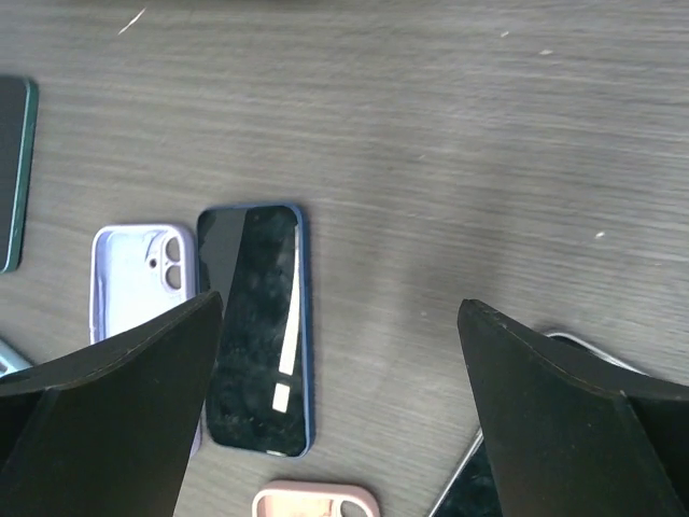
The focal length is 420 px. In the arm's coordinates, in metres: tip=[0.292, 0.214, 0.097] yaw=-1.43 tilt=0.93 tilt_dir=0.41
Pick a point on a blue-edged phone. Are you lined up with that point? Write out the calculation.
Blue-edged phone: at (258, 329)
Where the gripper would land if lowered vertically: (391, 293)
Error right in the image ≈ -0.077 m
Error up in the image ≈ -0.022 m
Image right, in the arm's axes = (cos(yaw), sin(yaw)) = (cos(-1.43), sin(-1.43)) = (0.140, -0.990)
Image up, in the arm's axes = (-sin(yaw), cos(yaw)) = (0.990, 0.140)
Move = error right · image right + error up · image up = -0.077 · (0.140, -0.990) + (-0.022) · (0.990, 0.140) = (-0.033, 0.073) m
Goal = tip + move = (0.292, 0.214) + (-0.033, 0.073) = (0.259, 0.287) m
Distance to move = √((-0.033)² + 0.073²) = 0.080 m
Lined up (within 0.02 m)? 0.080 ≥ 0.02, so no
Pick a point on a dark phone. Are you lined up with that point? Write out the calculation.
Dark phone: at (475, 491)
Where the gripper would land if lowered vertically: (391, 293)
Error right in the image ≈ 0.044 m
Error up in the image ≈ -0.098 m
Image right, in the arm's axes = (cos(yaw), sin(yaw)) = (cos(-1.43), sin(-1.43)) = (0.140, -0.990)
Image up, in the arm's axes = (-sin(yaw), cos(yaw)) = (0.990, 0.140)
Move = error right · image right + error up · image up = 0.044 · (0.140, -0.990) + (-0.098) · (0.990, 0.140) = (-0.091, -0.057) m
Goal = tip + move = (0.292, 0.214) + (-0.091, -0.057) = (0.201, 0.157) m
Distance to move = √((-0.091)² + (-0.057)²) = 0.107 m
Lined up (within 0.02 m)? 0.107 ≥ 0.02, so no
